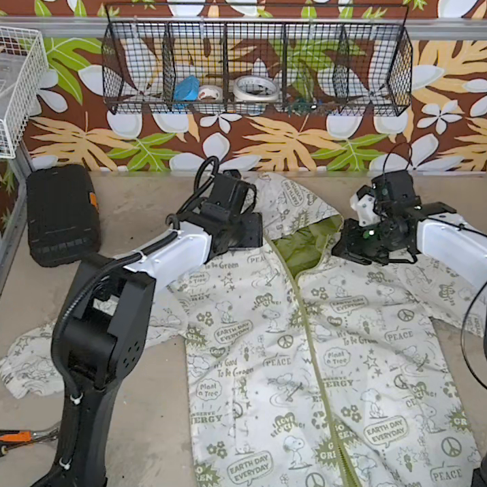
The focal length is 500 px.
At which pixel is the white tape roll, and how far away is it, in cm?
(247, 88), 100.7 cm
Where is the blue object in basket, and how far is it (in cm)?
(187, 89), 94.0 cm
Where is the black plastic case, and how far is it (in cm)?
(61, 201), 110.6 cm
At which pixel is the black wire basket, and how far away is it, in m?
(291, 59), 0.995 m
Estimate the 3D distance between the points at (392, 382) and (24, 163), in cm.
96.3
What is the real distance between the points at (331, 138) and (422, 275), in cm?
38.2
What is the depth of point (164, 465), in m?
0.819
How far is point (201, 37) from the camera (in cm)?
95.1
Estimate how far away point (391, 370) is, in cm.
90.8
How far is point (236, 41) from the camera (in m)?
0.967
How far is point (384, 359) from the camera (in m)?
0.920
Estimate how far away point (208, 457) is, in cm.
81.4
